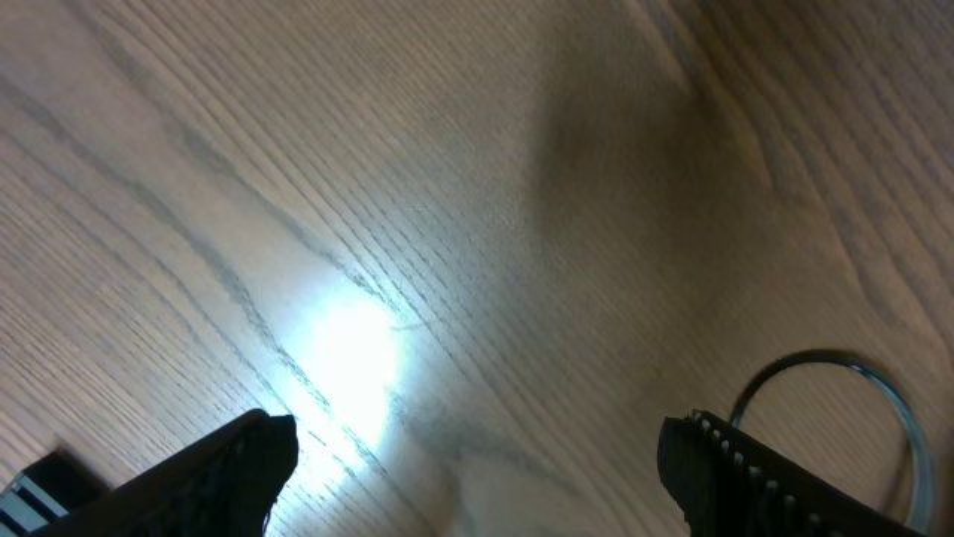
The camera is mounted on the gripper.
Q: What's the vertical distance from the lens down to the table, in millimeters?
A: 249 millimeters.
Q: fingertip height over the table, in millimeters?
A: 161 millimeters.
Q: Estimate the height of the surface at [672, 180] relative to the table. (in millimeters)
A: 0 millimeters.
